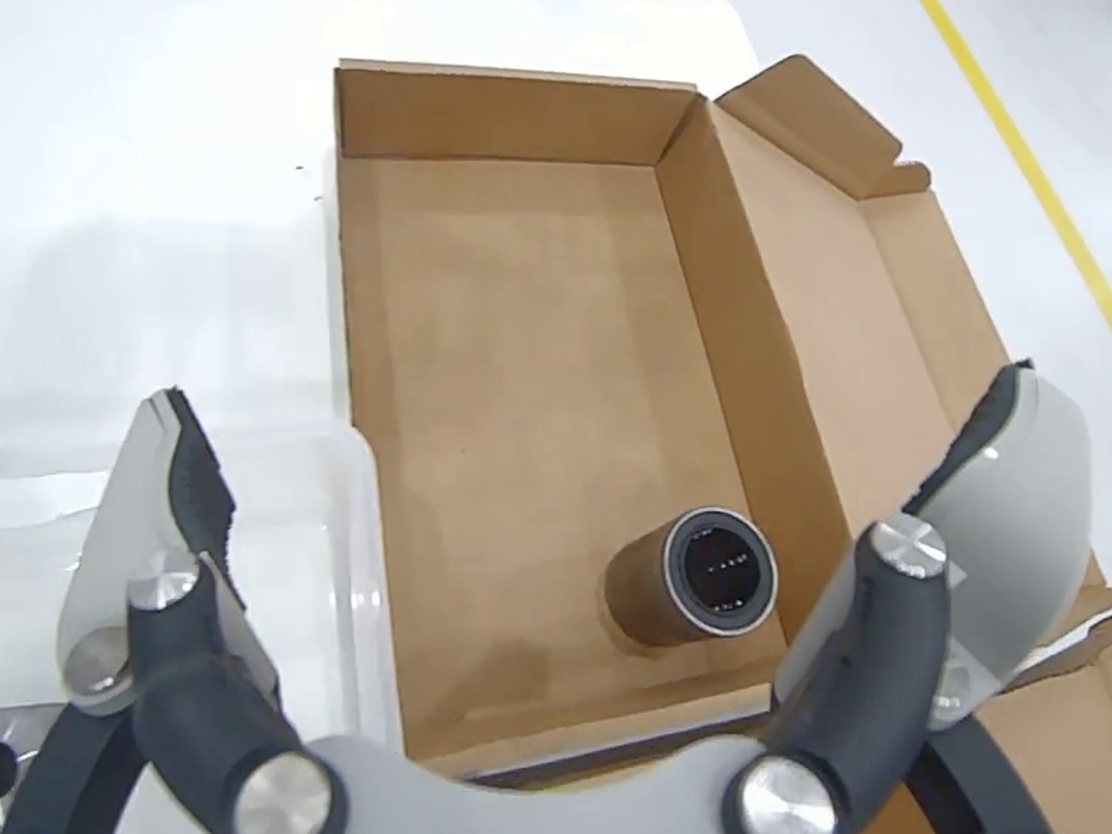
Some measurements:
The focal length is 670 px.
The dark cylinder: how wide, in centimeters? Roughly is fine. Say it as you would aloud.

Five centimetres

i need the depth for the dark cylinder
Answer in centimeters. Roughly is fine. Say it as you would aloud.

Twenty-nine centimetres

